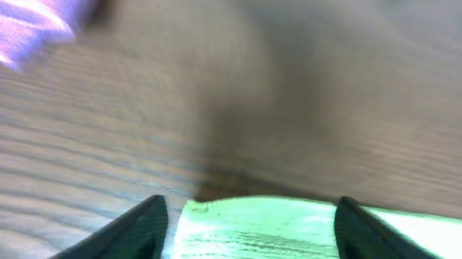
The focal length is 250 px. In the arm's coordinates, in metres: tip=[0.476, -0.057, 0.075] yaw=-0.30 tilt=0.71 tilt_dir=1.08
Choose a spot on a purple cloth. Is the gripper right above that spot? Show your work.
Purple cloth: at (46, 7)
Where the gripper would land: (227, 195)
Error right in the picture ~ -0.109 m
Error up in the picture ~ 0.105 m
Picture right, in the arm's axes = (cos(yaw), sin(yaw)) = (cos(-0.30), sin(-0.30)) = (0.955, -0.296)
Picture up, in the arm's axes = (-sin(yaw), cos(yaw)) = (0.296, 0.955)
Move = error right * picture right + error up * picture up = -0.109 * (0.955, -0.296) + 0.105 * (0.296, 0.955) = (-0.073, 0.133) m
Goal = tip + move = (0.476, -0.057) + (-0.073, 0.133) = (0.403, 0.076) m
Distance to move = sqrt((-0.073)**2 + 0.133**2) = 0.152 m
Lined up (within 0.02 m)? 0.152 >= 0.02, so no
